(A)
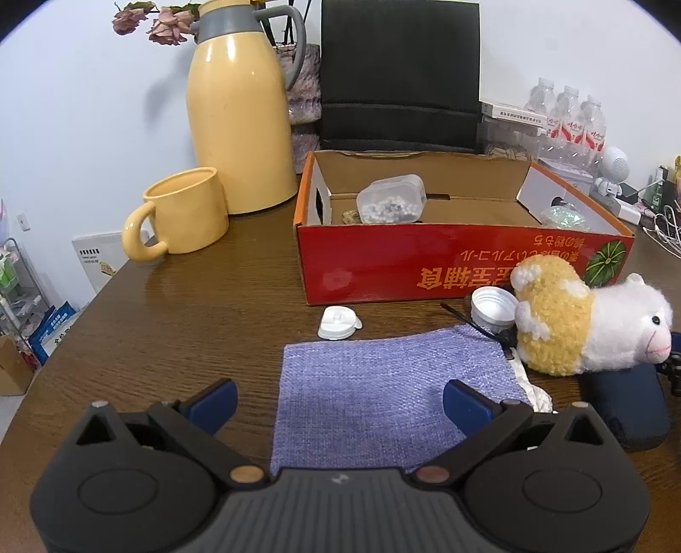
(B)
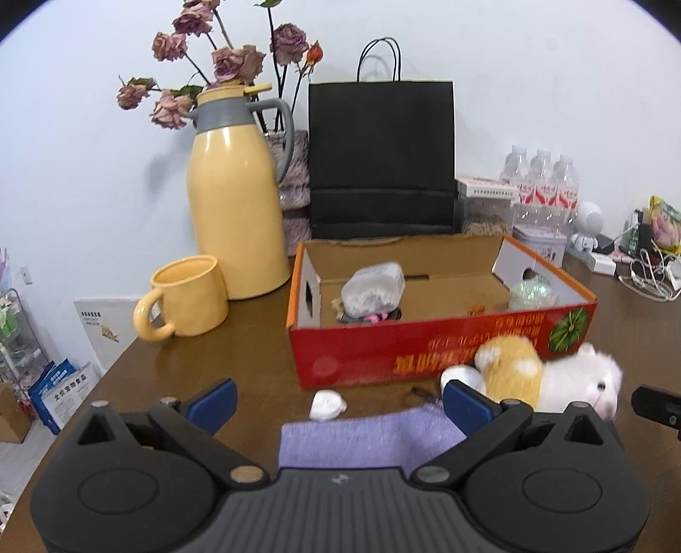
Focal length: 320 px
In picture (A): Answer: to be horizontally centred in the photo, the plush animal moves left.
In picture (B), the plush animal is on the right.
